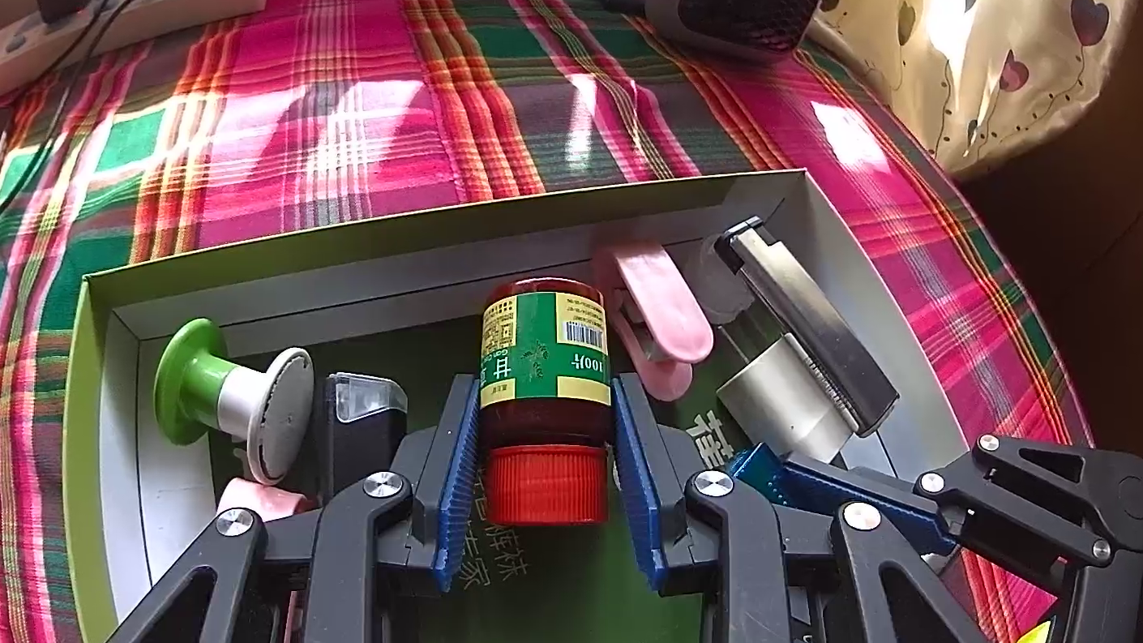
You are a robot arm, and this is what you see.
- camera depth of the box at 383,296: 140 mm
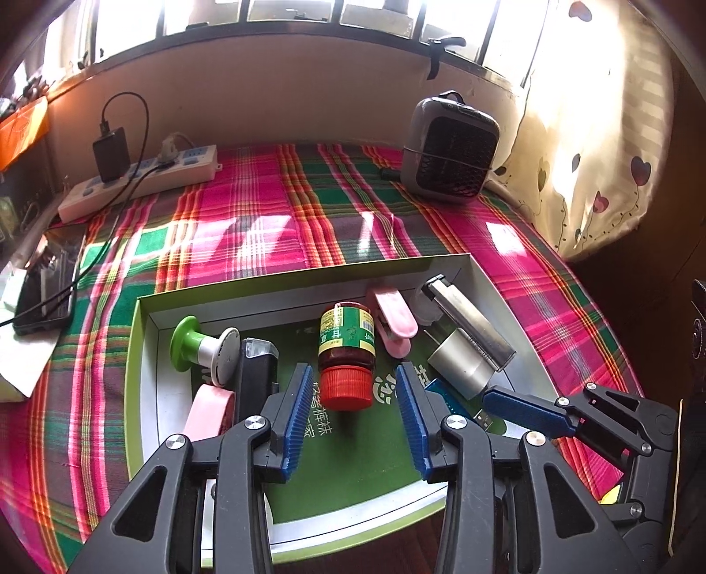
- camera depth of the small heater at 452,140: 266 mm
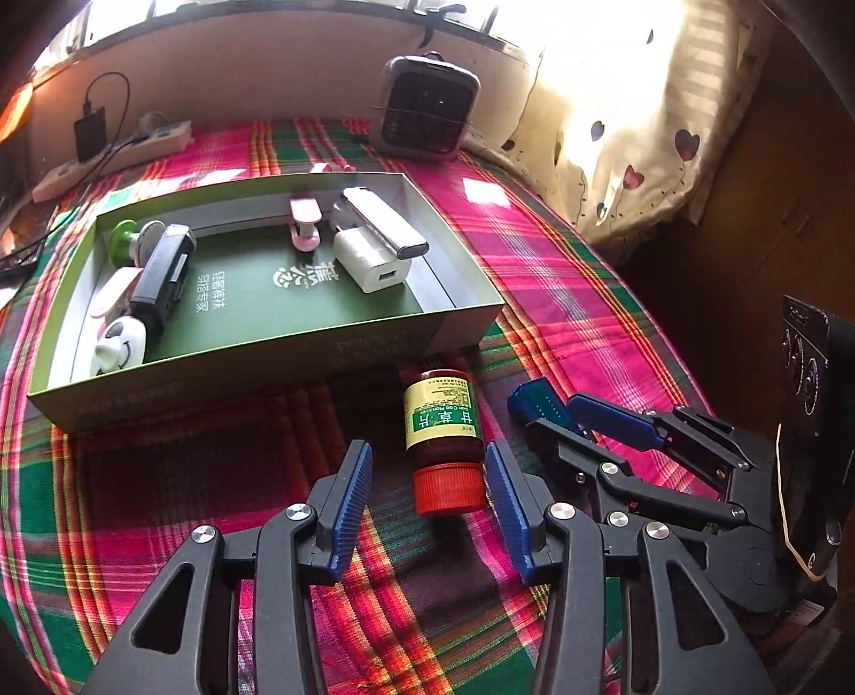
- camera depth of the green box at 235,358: 111 mm
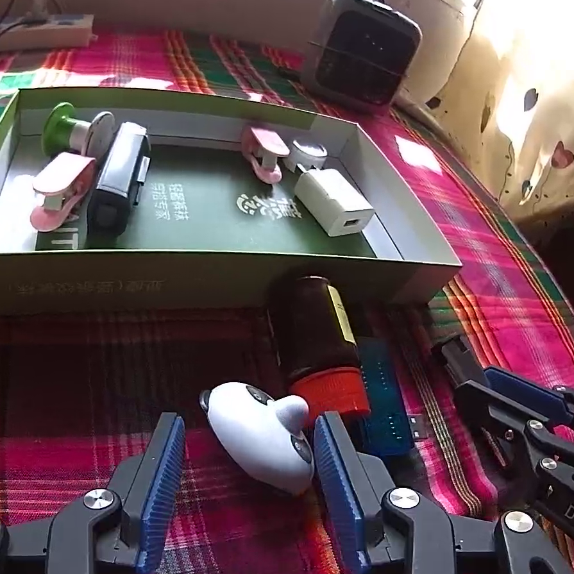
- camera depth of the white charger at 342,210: 213 mm
